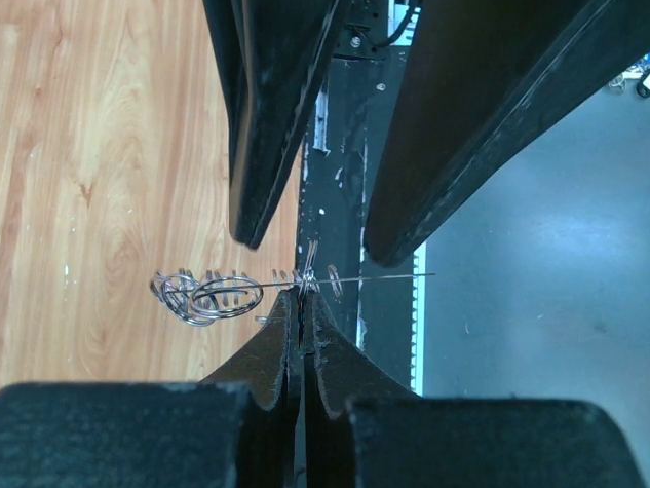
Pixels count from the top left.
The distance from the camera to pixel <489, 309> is 46 cm.
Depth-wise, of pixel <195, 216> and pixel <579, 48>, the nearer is pixel <579, 48>.
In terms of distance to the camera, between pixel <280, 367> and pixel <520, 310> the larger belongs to pixel <520, 310>.
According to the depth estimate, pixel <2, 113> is 41 cm from the camera.
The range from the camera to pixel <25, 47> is 42 cm.
